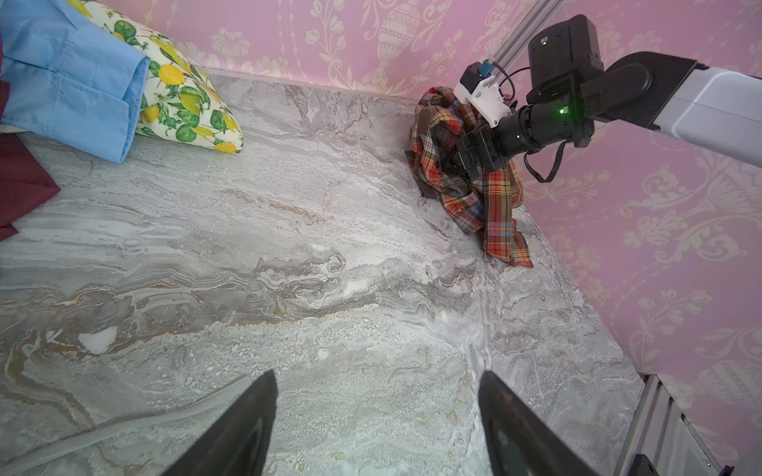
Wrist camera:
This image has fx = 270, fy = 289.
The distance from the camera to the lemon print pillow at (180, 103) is 27.0cm.
